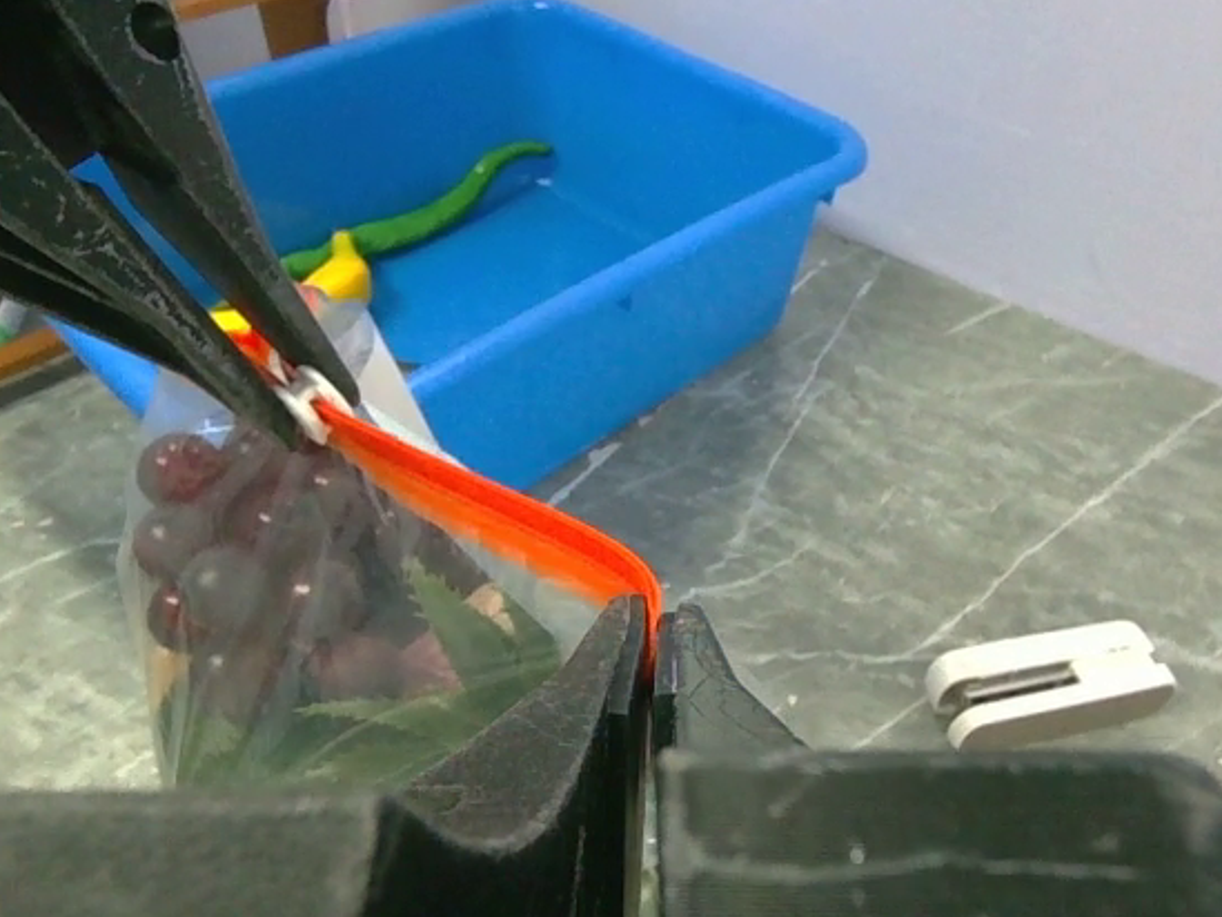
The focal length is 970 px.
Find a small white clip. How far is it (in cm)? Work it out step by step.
Location: (1042, 686)
Edge pixels: (934, 707), (1162, 665)
Span in the image = sqrt((1162 - 934)^2 + (707 - 665)^2) = 232 px
Real span ≈ 10.1 cm
Distance from the camera = focal length * real span / span in the image = 970 * 10.1 / 232 = 42.2 cm
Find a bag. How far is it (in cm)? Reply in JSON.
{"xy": [361, 595], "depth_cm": 19.4}
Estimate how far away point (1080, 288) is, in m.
0.63
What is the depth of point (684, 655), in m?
0.12
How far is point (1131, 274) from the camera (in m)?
0.60
